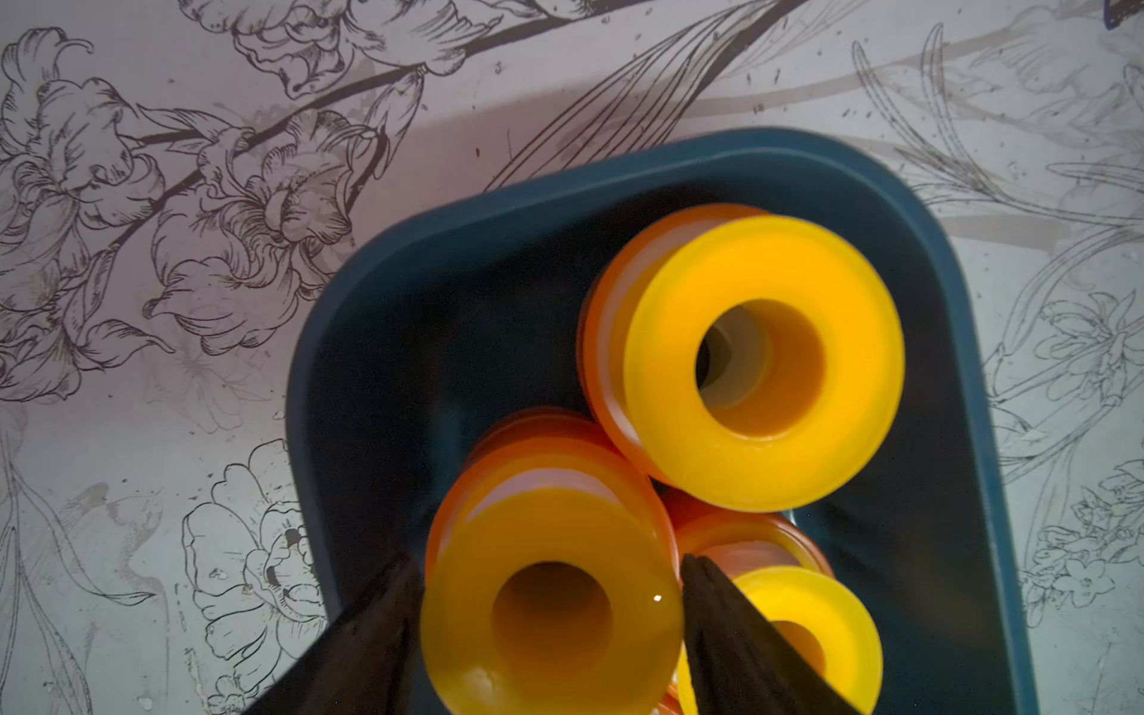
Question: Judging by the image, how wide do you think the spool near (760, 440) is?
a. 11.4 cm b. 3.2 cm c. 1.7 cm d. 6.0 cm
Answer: d

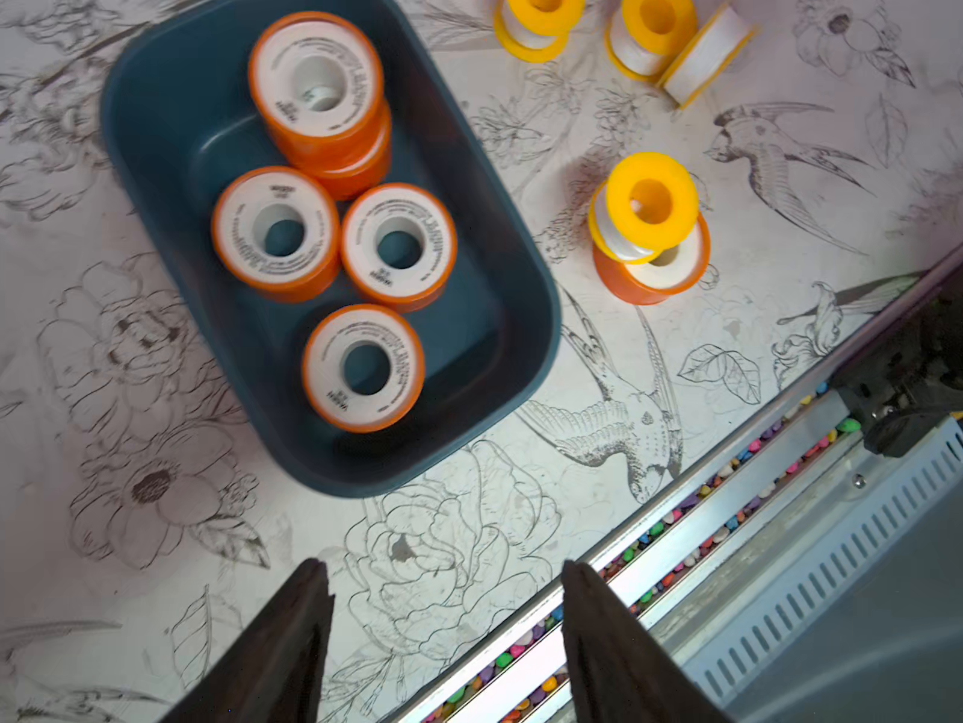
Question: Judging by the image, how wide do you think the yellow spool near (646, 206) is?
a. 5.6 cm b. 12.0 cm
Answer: a

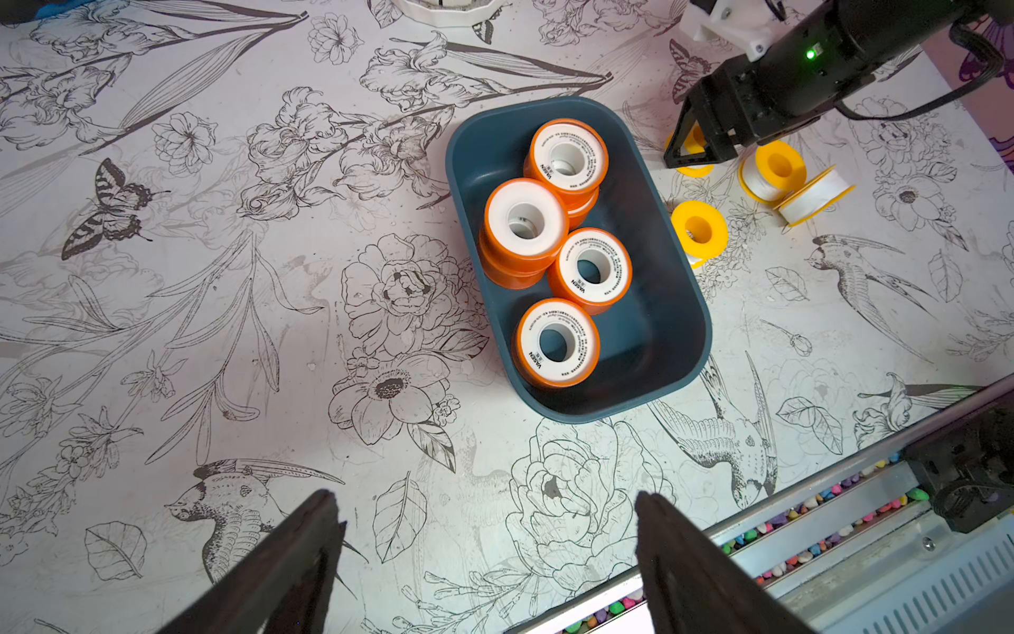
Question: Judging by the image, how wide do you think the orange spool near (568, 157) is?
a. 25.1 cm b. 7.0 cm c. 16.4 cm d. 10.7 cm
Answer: b

